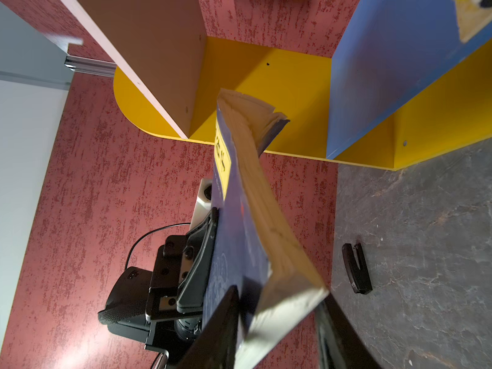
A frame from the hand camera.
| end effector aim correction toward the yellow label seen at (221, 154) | left by 3.5cm and up by 3.6cm |
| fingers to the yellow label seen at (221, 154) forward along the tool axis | 7.7cm |
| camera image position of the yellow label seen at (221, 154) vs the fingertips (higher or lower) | higher |
